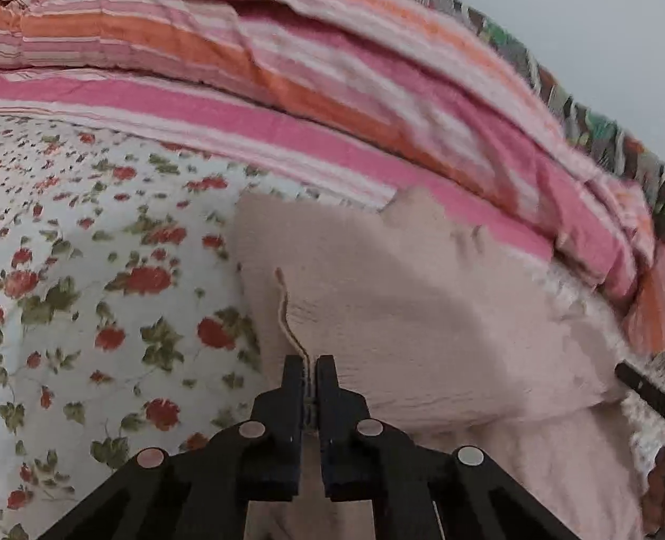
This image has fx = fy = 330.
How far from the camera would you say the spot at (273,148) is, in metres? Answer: 0.292 metres
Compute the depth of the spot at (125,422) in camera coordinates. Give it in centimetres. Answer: 9.5 centimetres
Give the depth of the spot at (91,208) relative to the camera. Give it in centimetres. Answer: 16.1 centimetres
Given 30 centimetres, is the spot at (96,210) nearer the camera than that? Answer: yes
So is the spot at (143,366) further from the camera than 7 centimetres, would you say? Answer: yes
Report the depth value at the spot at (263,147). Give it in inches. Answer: 11.3 inches
